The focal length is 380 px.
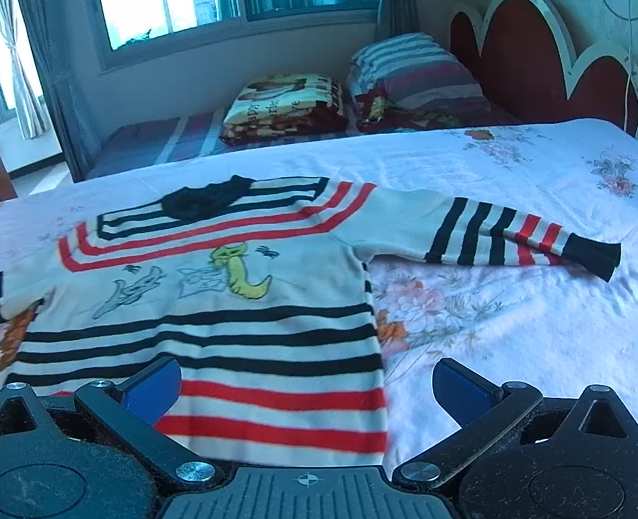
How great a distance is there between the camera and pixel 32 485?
0.04 metres

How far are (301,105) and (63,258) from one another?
1.13 metres

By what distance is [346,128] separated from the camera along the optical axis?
1.47 meters

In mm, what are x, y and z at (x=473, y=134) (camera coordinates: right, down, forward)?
(322, -260, 725)

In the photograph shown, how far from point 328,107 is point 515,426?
1484 mm

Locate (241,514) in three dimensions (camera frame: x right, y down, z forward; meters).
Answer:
(-0.011, 0.037, 0.047)

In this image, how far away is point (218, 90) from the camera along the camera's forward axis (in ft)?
6.26

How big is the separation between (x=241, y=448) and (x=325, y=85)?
5.204 ft

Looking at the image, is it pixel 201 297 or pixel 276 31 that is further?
pixel 276 31

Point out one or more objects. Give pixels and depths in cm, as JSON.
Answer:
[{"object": "red headboard", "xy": [540, 53], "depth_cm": 114.2}]

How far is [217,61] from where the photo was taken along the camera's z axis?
182.2 centimetres

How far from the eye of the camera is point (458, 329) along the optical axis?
0.36 meters

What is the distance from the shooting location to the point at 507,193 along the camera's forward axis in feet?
1.78

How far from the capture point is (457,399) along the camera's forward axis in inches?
4.24

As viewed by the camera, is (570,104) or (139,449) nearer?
(139,449)

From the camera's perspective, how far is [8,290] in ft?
1.52

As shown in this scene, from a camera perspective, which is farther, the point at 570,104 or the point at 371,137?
the point at 570,104

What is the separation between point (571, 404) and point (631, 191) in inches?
26.22
